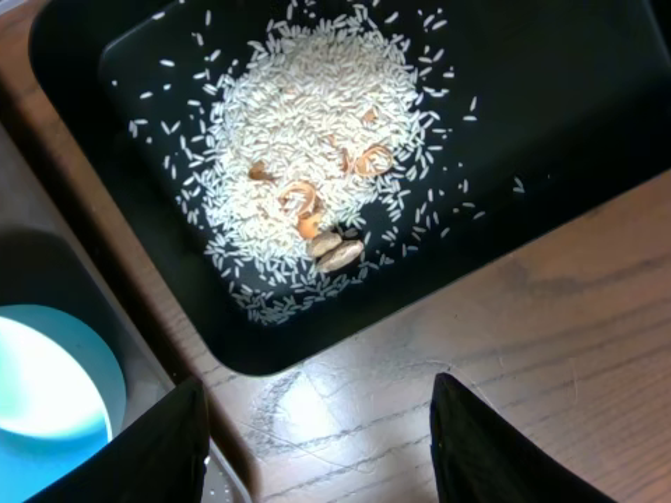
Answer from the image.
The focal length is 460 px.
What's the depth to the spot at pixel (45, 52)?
7.2 inches.
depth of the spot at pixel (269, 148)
8.6 inches.
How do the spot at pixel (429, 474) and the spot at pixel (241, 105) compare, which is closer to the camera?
The spot at pixel (241, 105).
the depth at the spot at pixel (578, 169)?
9.3 inches.
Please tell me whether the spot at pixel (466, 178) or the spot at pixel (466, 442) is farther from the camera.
The spot at pixel (466, 178).
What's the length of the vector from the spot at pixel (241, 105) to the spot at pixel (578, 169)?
6.8 inches.
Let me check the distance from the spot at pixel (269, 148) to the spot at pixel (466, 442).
6.8 inches.
